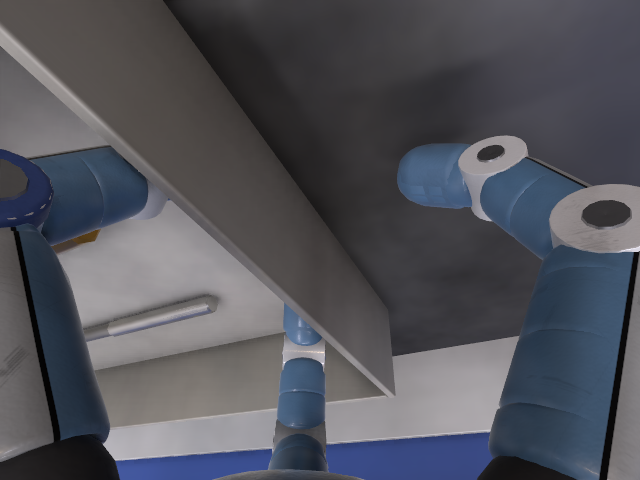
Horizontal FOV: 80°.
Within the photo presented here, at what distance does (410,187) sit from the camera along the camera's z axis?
11.2 cm

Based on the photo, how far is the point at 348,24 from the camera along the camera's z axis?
10.3cm

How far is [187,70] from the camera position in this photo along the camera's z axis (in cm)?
10.1

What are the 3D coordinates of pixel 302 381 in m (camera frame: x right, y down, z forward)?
(-0.006, 0.052, 0.139)

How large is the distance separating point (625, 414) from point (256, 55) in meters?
0.11

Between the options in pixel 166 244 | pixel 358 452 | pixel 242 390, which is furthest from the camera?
pixel 358 452

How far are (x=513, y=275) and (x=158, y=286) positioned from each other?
184mm

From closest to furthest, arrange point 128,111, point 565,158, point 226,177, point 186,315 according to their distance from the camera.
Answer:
point 128,111 < point 226,177 < point 565,158 < point 186,315

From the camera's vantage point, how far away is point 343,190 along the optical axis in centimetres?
15.0

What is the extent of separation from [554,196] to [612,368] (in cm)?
3.7

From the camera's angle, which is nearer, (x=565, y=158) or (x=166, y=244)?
(x=565, y=158)

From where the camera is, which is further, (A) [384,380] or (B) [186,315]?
(B) [186,315]

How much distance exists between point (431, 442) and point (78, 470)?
488 mm

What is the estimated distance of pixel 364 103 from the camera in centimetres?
12.1

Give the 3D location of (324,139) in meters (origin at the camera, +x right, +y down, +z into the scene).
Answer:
(0.002, -0.035, 0.132)

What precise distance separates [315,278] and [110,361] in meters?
0.23

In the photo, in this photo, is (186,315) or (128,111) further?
(186,315)

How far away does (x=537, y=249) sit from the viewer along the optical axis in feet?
0.26

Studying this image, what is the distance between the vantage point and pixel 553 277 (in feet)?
0.21

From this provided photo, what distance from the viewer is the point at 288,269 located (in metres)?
0.12

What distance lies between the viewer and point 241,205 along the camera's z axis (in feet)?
0.35

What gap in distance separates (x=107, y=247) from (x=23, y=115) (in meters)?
0.07

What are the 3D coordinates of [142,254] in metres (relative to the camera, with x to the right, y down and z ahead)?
(-0.084, 0.007, 0.181)
